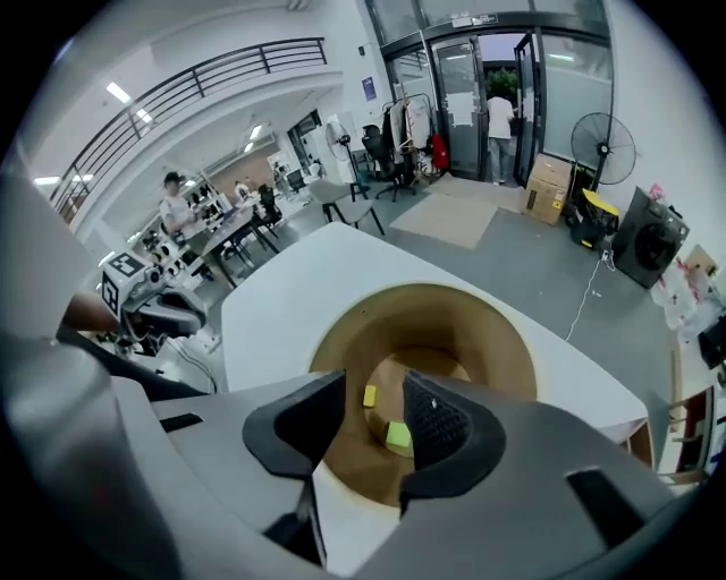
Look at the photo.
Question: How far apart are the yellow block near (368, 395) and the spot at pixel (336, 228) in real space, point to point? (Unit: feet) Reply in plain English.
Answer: About 2.0 feet apart.

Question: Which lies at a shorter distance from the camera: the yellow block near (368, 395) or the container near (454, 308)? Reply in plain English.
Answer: The container.

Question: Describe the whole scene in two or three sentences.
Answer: A gripper with two dark fingers is held over a round, brownish container on a table, with small yellow and green blocks inside the container. Behind it is a large indoor workspace with people, desks and chairs, and a railing along an upper level. At the back, a person in a white top stands by an open glass door, with a cardboard box and a fan nearby.

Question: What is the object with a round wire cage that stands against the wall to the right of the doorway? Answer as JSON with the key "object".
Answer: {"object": "fan"}

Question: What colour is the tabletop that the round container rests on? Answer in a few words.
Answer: White

